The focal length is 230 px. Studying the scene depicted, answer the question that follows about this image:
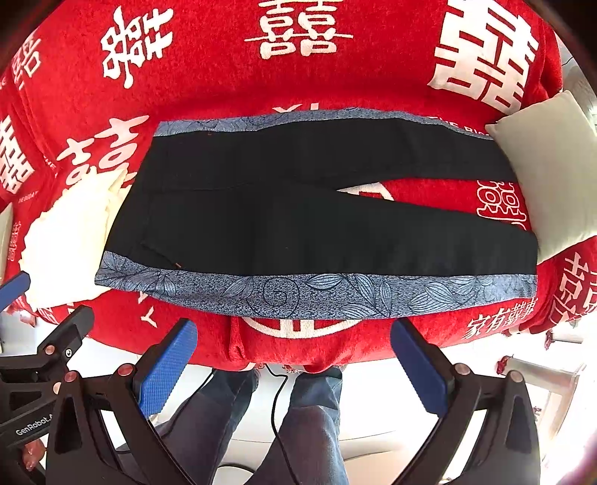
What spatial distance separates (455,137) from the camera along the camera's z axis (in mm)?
378

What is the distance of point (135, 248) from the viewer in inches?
13.68

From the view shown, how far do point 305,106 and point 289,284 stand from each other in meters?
0.390

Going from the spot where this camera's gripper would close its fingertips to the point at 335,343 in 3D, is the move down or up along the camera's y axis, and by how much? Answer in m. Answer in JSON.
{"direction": "down", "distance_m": 0.100}

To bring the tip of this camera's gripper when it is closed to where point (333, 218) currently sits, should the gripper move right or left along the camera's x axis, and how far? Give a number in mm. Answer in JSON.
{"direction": "right", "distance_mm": 60}

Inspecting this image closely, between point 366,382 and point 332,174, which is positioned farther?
point 366,382

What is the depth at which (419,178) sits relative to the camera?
14.41 inches

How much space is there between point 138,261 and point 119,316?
13.9 centimetres

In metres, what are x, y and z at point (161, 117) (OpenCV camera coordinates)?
(-0.363, -0.376, 0.471)

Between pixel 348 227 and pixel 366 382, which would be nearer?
pixel 348 227

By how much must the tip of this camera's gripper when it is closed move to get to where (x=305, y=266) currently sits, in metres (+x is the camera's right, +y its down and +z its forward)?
(0.016, -0.019, 0.200)

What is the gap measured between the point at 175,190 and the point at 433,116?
617 millimetres

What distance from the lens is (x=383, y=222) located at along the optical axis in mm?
343

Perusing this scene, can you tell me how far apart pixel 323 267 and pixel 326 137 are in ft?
0.784

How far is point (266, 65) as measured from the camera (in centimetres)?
38.5

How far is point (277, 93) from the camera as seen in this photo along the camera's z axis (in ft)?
1.533

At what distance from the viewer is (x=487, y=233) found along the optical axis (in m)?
0.337

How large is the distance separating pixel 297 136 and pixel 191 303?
338mm

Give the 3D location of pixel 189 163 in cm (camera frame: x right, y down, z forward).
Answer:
(-20.6, -17.9, 39.5)

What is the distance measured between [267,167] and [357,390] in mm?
995

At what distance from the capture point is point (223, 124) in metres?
0.426

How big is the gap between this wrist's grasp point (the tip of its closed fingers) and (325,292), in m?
0.199

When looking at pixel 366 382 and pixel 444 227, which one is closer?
pixel 444 227

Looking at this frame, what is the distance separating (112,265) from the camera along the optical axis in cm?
32.9

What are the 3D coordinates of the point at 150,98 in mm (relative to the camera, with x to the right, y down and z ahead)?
(-372, -406, 407)
